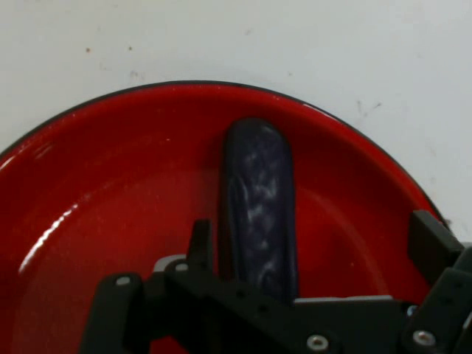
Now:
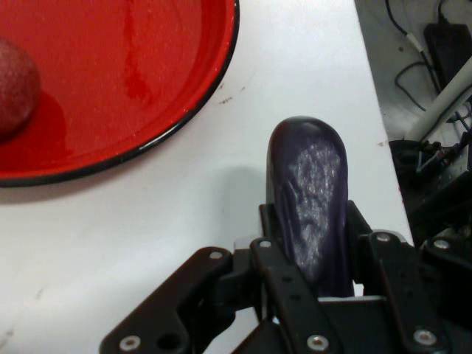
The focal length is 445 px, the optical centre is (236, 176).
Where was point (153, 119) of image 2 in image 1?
out of view
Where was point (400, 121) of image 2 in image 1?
out of view
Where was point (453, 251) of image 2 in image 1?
out of view
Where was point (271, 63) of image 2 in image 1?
out of view
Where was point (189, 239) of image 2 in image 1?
out of view
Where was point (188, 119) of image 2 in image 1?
out of view
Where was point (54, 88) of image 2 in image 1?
out of view
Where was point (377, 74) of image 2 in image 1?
out of view
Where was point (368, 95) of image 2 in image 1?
out of view
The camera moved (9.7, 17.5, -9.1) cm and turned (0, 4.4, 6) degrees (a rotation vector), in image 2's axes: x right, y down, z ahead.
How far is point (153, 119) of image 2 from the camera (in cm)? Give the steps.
Same point in image 1: out of view, so can't triangulate
Depth ≈ 28.9 cm
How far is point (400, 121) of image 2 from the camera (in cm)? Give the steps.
Same point in image 1: out of view, so can't triangulate
Depth ≈ 101.4 cm
